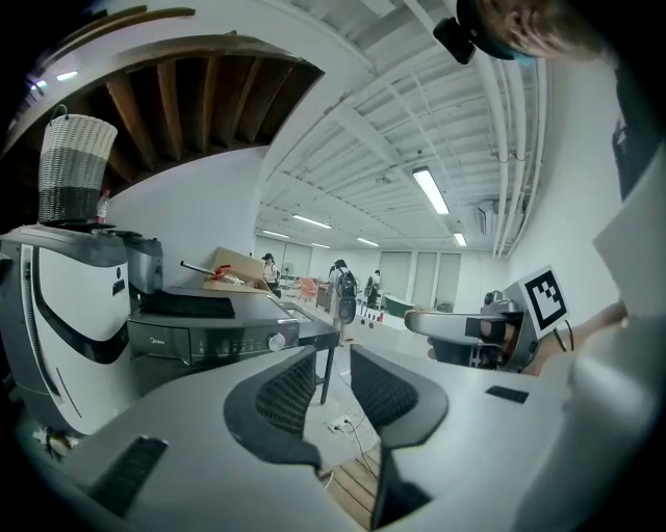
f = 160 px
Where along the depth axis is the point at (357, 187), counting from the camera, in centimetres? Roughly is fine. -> 267 centimeters
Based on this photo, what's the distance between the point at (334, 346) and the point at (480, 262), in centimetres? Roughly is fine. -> 521 centimeters
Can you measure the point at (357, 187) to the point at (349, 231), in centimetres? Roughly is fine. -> 267 centimeters
